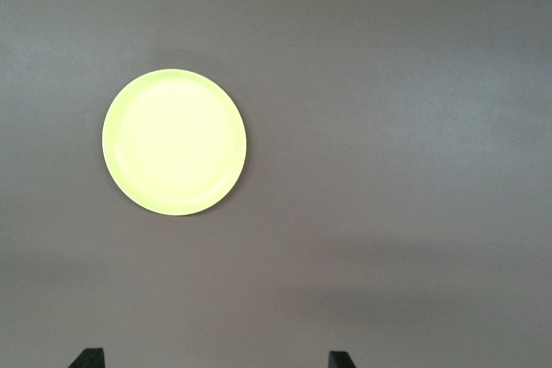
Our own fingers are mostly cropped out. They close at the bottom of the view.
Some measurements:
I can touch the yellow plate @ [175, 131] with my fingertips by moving 79 mm left, 138 mm up and 354 mm forward.
